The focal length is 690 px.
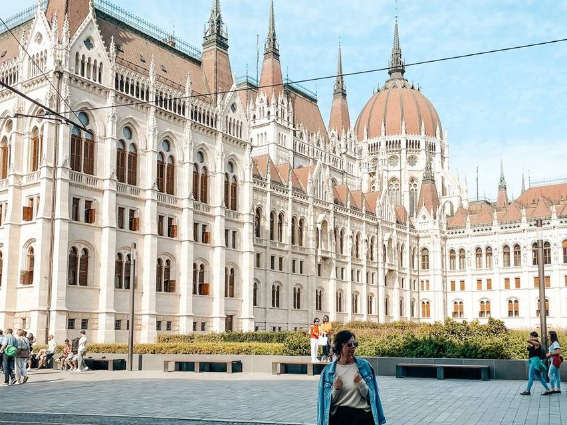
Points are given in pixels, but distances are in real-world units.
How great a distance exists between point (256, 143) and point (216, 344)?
1965 inches

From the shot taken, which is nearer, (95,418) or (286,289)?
(95,418)

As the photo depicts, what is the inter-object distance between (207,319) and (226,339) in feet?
35.0

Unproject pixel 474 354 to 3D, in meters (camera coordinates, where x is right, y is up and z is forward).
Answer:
(7.40, -5.53, 26.51)

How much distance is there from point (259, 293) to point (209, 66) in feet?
66.7

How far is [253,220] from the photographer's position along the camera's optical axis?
2270 inches

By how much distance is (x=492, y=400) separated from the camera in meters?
18.1

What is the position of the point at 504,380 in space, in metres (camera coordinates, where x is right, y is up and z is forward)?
(8.09, -6.15, 25.05)

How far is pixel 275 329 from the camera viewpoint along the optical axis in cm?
6205

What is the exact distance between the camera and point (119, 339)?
44.0m

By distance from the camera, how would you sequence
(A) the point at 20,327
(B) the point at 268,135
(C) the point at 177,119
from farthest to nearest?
(B) the point at 268,135 > (C) the point at 177,119 > (A) the point at 20,327

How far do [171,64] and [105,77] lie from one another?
406 inches

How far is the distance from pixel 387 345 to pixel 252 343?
21.8 feet

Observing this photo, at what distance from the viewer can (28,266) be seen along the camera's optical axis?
1638 inches

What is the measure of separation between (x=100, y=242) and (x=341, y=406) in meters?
38.0

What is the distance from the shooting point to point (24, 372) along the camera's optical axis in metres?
24.2

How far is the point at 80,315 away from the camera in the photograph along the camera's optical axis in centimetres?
4188

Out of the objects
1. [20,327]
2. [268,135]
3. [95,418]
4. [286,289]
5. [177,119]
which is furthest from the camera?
[268,135]

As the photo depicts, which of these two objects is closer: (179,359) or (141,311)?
(179,359)

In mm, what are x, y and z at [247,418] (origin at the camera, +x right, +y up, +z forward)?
(-772, -4442, 14777)

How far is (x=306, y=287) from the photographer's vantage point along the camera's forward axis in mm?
67851

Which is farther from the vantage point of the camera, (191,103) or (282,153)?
(282,153)

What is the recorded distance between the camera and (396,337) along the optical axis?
94.6 ft
